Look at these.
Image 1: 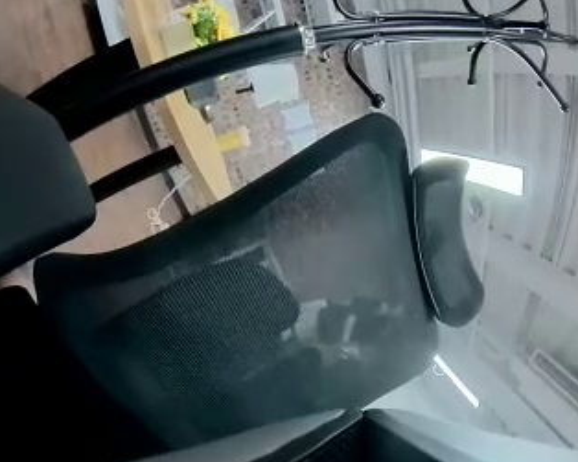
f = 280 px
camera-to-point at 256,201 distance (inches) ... 13
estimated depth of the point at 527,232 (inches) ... 73
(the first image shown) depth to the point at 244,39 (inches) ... 14
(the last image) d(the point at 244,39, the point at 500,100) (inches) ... 92
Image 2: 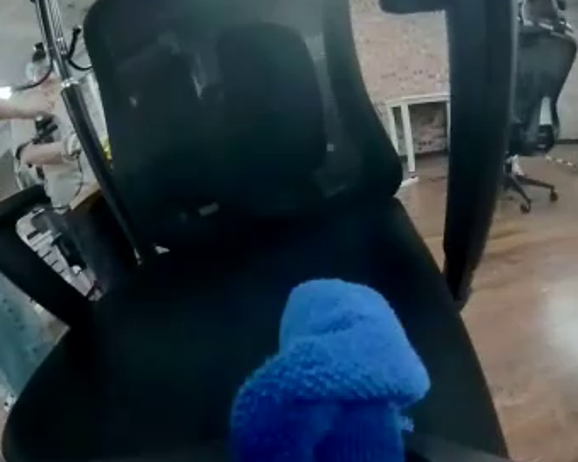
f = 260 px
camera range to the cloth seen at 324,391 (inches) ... 2
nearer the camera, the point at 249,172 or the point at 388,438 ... point at 388,438
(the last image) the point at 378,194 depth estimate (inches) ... 15
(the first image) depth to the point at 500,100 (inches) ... 69
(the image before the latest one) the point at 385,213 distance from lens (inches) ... 16
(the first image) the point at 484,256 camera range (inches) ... 87
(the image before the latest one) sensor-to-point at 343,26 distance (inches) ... 14
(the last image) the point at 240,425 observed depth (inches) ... 2
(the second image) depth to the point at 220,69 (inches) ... 14
